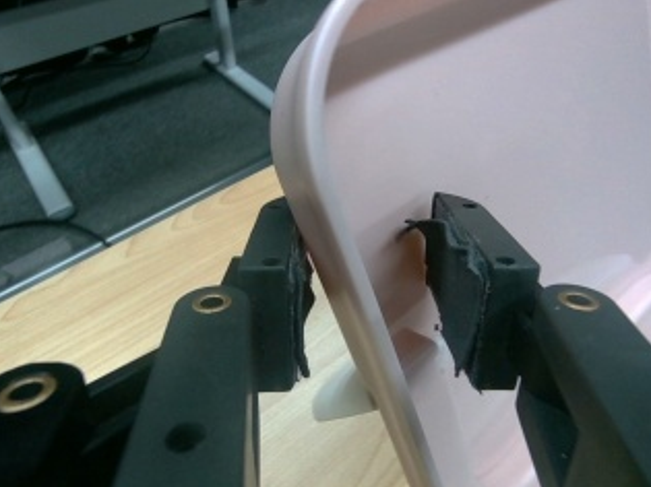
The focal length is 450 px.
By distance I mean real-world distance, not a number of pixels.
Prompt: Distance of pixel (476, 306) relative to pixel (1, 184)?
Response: About 163 cm

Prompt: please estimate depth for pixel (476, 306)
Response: About 8 cm

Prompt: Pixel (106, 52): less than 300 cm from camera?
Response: Yes

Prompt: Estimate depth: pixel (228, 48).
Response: About 167 cm

